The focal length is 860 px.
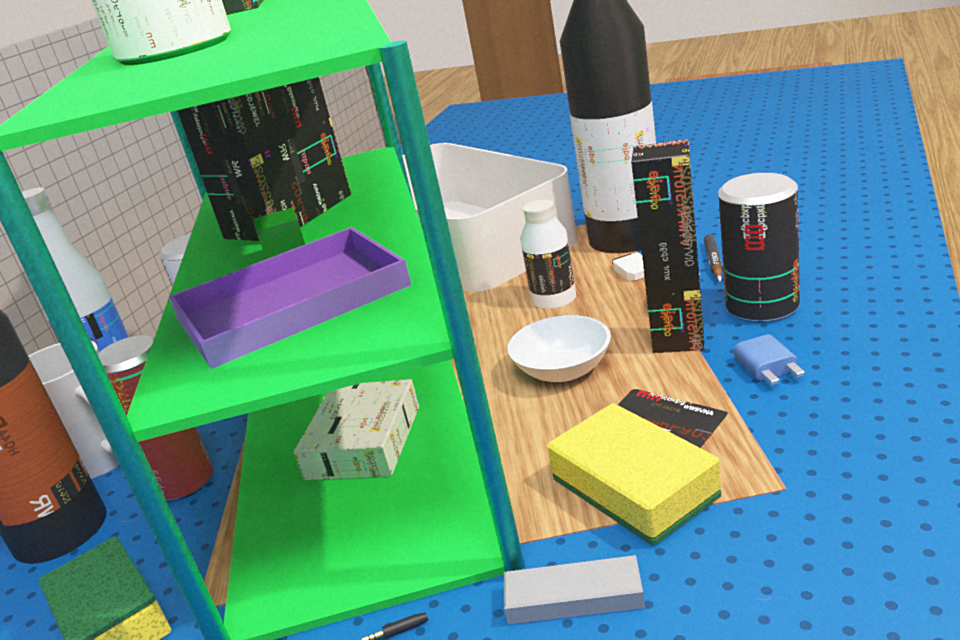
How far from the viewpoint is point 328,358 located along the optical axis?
502 millimetres

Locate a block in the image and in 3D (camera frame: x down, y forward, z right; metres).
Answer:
[278, 232], at (-0.065, 0.636, -0.150)

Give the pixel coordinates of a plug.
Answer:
[399,626]

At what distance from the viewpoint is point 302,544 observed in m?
0.620

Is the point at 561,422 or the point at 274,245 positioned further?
the point at 561,422

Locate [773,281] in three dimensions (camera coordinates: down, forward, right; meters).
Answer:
(-0.034, 0.754, 0.258)

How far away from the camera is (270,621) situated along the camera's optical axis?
55.9cm

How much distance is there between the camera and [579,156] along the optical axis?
937mm

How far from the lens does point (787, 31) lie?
4.580 metres

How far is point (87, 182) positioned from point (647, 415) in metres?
0.812

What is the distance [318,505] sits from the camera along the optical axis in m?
0.656

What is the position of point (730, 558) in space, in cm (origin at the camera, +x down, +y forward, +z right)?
(15.1, 54.2, 15.8)

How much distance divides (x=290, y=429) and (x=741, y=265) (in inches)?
16.72

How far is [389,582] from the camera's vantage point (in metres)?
0.570

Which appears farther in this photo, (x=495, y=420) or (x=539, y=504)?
(x=495, y=420)

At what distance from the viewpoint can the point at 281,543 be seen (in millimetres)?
626

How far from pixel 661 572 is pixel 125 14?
469 millimetres

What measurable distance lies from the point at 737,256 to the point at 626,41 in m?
0.257

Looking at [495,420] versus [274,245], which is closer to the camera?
[274,245]
